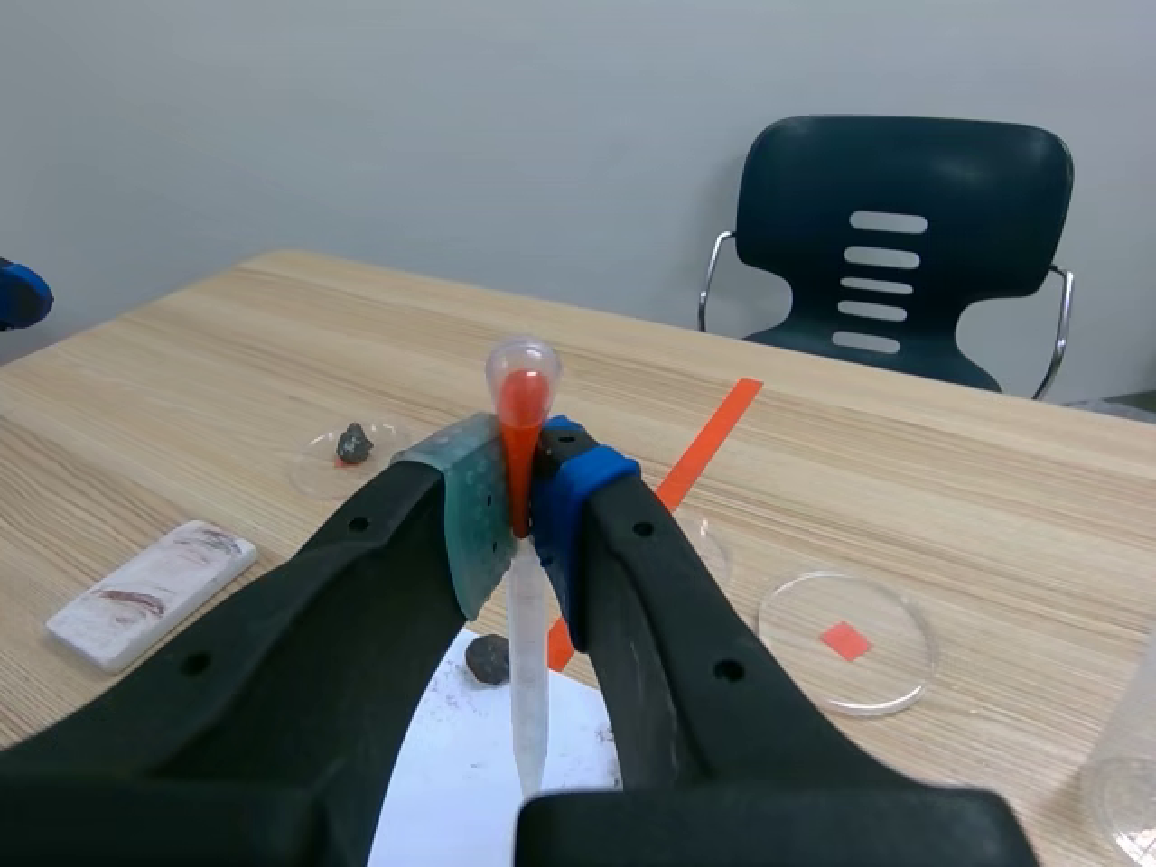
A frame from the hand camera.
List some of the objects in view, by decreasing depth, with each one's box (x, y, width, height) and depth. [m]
1. dark green chair: [699, 116, 376, 283]; 1.062 m
2. clear petri dish: [291, 419, 123, 81]; 0.528 m
3. dark gray rock: [336, 423, 38, 41]; 0.528 m
4. red tape strip: [547, 378, 215, 294]; 0.496 m
5. clear petri dish: [672, 506, 60, 85]; 0.451 m
6. clear petri dish: [759, 571, 180, 146]; 0.373 m
7. dark gray rock: [464, 634, 45, 51]; 0.361 m
8. white sheet of paper: [368, 630, 252, 237]; 0.319 m

